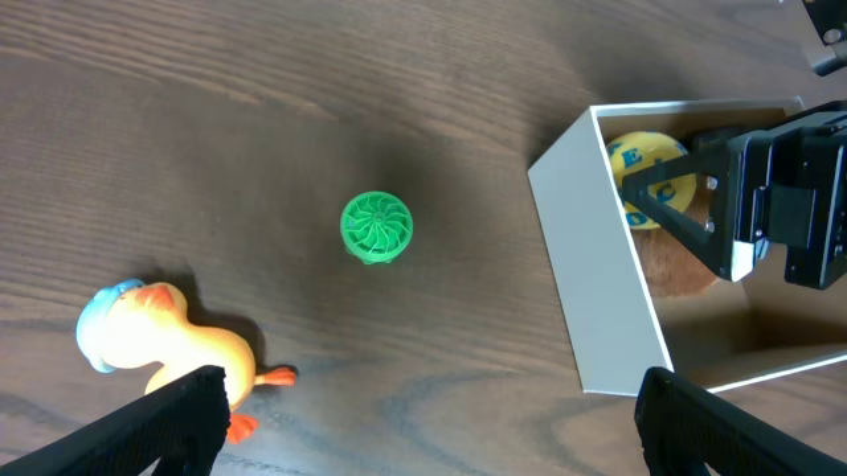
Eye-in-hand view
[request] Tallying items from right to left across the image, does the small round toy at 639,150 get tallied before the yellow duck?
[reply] yes
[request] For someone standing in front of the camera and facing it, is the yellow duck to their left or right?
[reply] right
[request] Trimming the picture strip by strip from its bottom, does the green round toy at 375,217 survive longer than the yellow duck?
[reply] yes
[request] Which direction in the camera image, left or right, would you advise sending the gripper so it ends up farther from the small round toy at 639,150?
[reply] left
